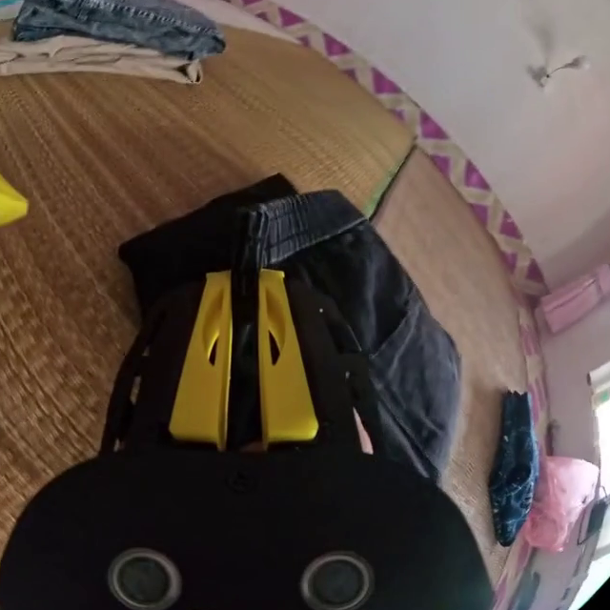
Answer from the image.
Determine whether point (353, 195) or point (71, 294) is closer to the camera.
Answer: point (71, 294)
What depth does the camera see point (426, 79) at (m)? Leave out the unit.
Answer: 1.974
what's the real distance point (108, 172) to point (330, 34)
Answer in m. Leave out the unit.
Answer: 3.093
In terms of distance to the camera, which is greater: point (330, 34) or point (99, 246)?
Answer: point (330, 34)
